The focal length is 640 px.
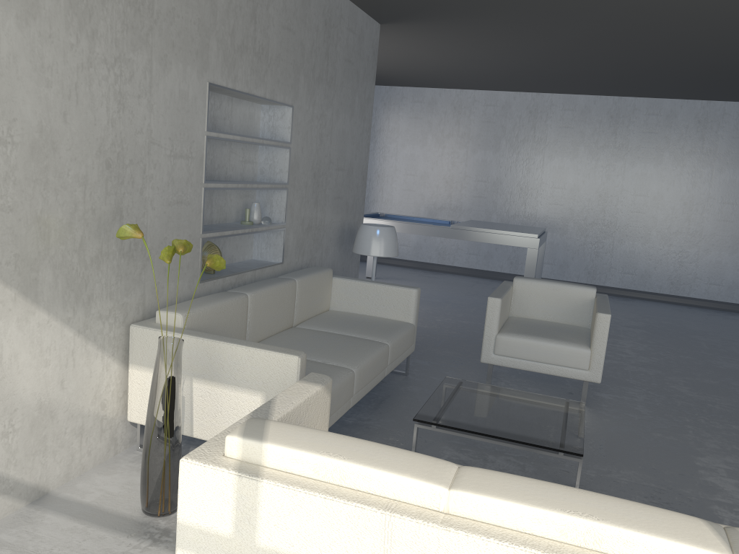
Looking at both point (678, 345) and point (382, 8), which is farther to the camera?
point (678, 345)

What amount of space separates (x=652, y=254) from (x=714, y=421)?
4575 mm

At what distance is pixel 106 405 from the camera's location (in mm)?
2698

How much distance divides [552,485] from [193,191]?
2243mm

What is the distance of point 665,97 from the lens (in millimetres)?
7680

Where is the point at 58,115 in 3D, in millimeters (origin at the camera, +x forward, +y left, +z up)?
(2252, 1096, 568)

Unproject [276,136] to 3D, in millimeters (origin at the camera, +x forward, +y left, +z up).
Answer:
(3997, 579, 877)

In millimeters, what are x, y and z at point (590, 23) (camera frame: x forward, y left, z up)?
(4594, -1588, 1821)

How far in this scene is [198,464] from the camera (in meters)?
1.55

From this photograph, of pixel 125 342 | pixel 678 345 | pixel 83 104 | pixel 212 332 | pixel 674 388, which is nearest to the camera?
pixel 83 104

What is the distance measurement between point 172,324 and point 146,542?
0.90 meters

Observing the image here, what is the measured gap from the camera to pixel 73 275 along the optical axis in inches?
95.5

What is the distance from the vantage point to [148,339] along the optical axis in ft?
8.86

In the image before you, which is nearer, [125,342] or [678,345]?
[125,342]

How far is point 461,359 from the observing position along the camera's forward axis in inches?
187

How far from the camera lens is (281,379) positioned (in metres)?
2.51

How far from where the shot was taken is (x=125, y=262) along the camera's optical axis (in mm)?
2689

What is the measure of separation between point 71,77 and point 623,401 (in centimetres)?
361

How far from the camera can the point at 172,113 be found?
2848 millimetres

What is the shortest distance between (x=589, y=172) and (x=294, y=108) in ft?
17.6

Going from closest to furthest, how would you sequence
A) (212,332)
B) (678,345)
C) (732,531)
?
(732,531), (212,332), (678,345)

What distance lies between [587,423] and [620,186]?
5.20m

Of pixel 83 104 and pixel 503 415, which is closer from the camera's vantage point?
pixel 83 104
